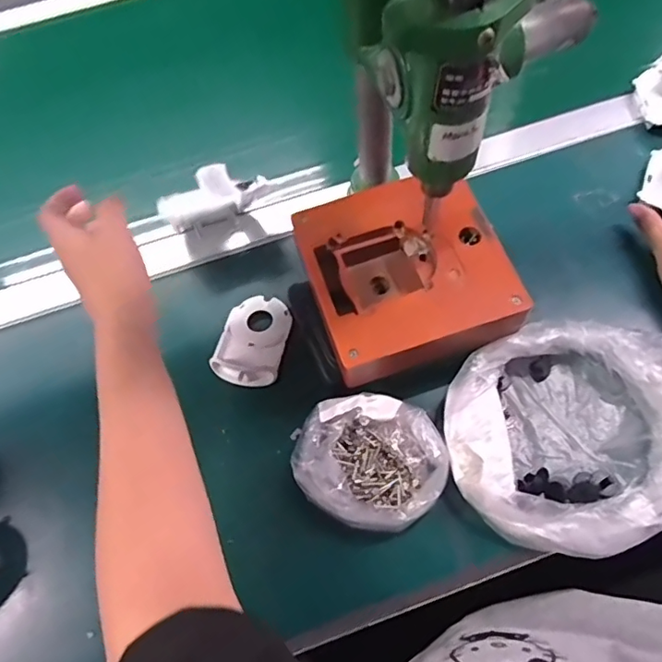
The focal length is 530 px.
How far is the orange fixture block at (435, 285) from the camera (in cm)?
44.9
